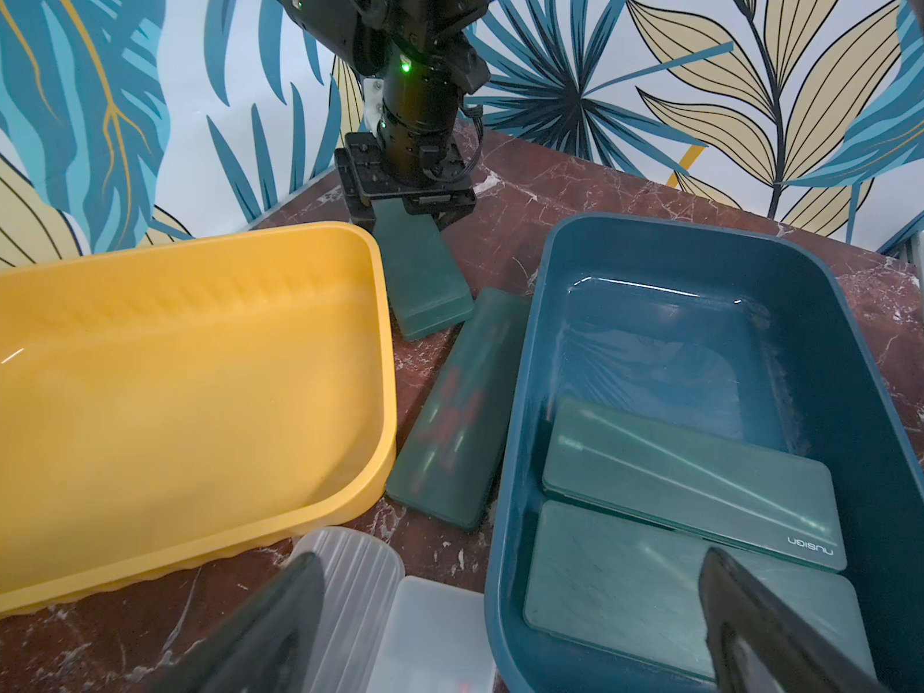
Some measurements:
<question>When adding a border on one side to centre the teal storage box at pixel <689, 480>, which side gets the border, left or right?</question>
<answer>right</answer>
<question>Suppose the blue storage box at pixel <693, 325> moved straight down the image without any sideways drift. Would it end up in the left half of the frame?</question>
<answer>no</answer>
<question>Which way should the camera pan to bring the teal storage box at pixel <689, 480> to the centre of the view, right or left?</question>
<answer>right</answer>
